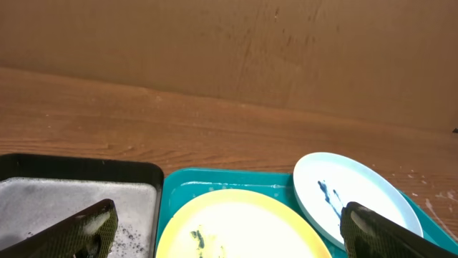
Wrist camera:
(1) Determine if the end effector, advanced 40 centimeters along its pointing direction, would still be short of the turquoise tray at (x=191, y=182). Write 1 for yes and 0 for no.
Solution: 0
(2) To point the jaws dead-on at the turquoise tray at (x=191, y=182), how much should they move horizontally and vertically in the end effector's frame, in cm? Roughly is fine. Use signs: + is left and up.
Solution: (6, -14)
